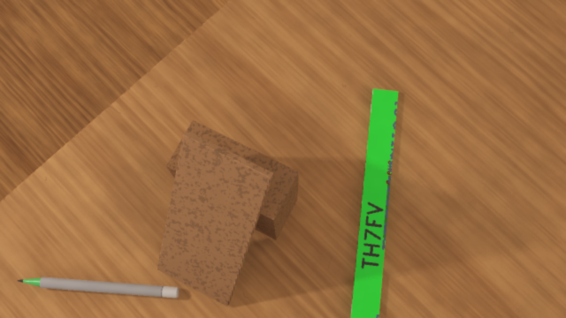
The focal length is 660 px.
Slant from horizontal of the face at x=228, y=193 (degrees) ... 56
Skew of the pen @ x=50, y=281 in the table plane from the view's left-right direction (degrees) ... 4
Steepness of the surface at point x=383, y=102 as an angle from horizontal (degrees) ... 0
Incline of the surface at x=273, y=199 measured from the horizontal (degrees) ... 0
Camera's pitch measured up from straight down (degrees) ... 16
